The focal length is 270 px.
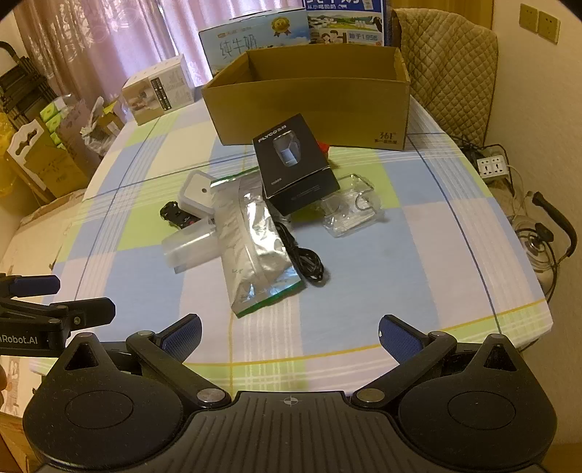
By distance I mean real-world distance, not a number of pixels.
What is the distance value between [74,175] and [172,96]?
2.689 feet

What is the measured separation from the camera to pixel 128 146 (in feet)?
1.91

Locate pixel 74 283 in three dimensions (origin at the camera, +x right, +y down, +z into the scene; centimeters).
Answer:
(-37.7, 5.5, 36.1)

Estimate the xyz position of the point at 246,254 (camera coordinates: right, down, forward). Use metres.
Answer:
(-0.047, 0.003, 0.288)

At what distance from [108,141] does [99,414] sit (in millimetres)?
1371

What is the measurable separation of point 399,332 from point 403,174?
33.7 cm

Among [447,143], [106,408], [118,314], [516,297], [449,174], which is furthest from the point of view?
[447,143]

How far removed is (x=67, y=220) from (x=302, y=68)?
1161 mm

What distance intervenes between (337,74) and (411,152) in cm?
25.7

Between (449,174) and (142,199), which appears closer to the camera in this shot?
(449,174)

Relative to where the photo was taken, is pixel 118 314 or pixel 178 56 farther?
pixel 178 56

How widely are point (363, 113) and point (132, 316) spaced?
0.44 m

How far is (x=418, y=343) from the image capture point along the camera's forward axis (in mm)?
90

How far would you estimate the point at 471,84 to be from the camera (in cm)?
64.8

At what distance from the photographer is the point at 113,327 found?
12.09 inches

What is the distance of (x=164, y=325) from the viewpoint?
0.984ft

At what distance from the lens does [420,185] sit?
1.186 feet

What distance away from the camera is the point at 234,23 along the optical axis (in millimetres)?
475

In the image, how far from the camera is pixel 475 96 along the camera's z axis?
0.68m

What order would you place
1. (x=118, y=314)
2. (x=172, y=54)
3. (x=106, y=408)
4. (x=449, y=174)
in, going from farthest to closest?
1. (x=172, y=54)
2. (x=449, y=174)
3. (x=118, y=314)
4. (x=106, y=408)

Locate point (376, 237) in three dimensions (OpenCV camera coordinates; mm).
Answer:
(105, -18, 323)

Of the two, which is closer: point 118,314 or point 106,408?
point 106,408

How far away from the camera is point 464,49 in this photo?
1.823 feet
